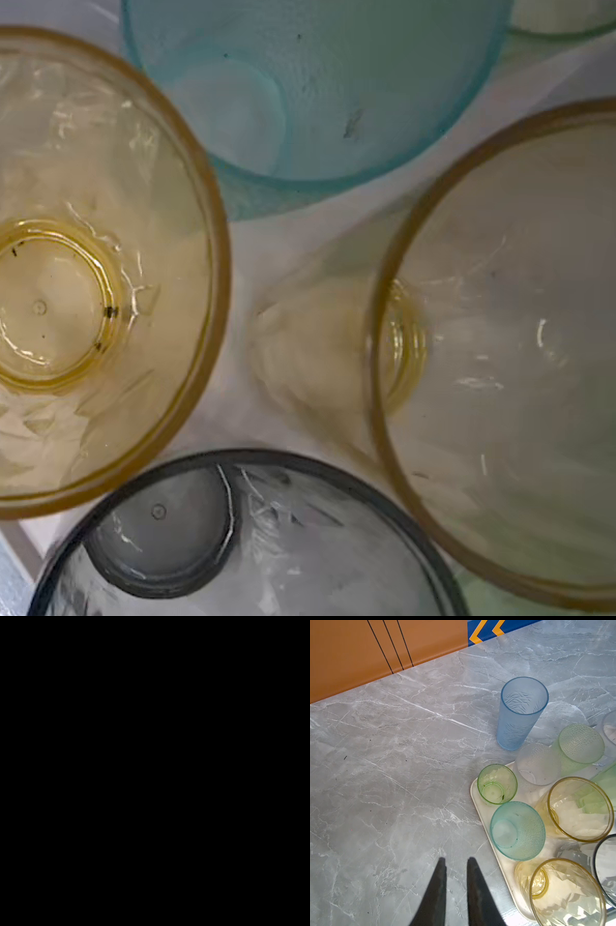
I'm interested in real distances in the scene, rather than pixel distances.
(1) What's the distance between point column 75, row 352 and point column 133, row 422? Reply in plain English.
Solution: Approximately 13.3 cm.
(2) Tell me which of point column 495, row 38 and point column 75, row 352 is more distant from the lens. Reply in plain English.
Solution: Point column 75, row 352 sits farther back.
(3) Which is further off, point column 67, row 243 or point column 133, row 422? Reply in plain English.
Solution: Point column 67, row 243, I'd say.
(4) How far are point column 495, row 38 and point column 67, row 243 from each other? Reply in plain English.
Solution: That's roughly 14.6 cm.
